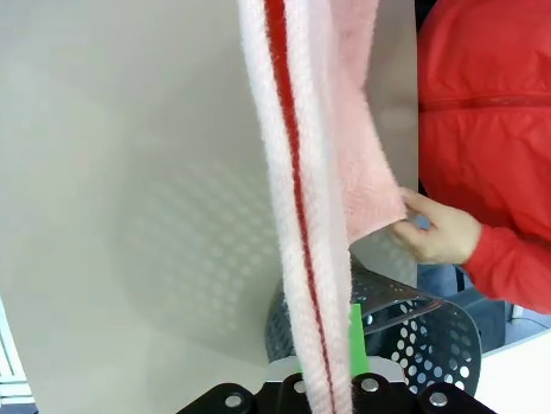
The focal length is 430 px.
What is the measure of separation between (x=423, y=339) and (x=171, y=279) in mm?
349

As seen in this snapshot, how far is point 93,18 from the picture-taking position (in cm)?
45.4

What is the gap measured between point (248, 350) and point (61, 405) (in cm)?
29.5

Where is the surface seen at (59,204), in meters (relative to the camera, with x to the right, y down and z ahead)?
(-0.267, -0.005, 0.484)

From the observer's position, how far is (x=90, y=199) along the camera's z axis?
1.618ft

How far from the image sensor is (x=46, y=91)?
1.498 ft

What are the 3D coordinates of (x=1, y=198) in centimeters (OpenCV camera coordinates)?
(-34.6, -1.4, 46.2)

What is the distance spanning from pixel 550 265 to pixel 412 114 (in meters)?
0.280

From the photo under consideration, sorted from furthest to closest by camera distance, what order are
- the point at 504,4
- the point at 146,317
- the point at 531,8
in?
the point at 146,317 > the point at 504,4 > the point at 531,8

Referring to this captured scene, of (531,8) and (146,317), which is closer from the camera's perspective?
(531,8)

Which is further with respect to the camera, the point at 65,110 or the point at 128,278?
the point at 128,278

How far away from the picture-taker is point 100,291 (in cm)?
51.4

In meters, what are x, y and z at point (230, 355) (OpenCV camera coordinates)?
(-0.066, 0.206, 0.573)

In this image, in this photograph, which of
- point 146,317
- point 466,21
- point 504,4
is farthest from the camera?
point 146,317

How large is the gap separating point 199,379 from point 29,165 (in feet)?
1.203

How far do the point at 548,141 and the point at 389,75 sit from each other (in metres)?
0.249

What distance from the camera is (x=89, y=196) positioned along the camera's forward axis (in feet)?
1.614

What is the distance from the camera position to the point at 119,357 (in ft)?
1.752

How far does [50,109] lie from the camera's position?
1.515 feet

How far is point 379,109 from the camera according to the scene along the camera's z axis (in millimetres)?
563

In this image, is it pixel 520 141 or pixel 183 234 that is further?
pixel 183 234

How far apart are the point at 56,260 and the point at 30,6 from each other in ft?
1.051

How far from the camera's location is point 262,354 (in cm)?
58.6
